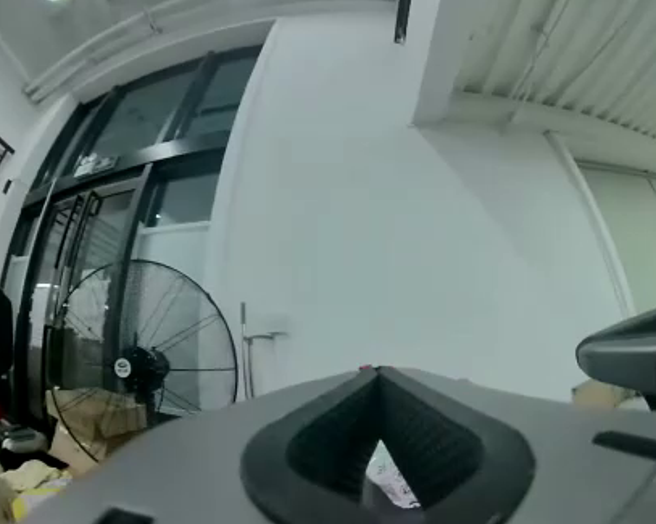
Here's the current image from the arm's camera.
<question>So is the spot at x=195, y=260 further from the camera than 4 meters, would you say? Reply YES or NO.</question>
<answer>NO</answer>
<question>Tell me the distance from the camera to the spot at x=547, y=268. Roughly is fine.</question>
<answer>0.9 meters</answer>
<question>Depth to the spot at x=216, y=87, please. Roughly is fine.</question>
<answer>2.3 meters</answer>
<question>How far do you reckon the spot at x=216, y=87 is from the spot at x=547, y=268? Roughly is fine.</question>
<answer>3.4 meters</answer>
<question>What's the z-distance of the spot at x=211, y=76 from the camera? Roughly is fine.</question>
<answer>2.4 meters</answer>
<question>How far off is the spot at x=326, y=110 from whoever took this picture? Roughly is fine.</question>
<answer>1.4 meters</answer>
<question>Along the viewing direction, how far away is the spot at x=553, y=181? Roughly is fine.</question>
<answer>1.1 meters</answer>
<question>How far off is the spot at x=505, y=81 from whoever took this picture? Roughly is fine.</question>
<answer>1.1 meters</answer>
